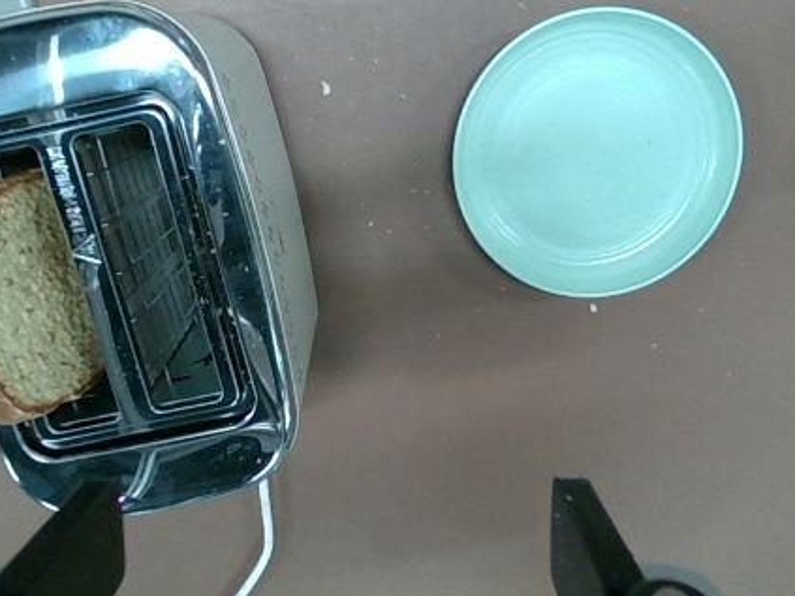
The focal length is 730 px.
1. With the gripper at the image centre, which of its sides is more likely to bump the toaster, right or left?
left
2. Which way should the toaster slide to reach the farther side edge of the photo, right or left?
right
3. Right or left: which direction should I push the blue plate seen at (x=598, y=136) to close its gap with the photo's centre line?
left
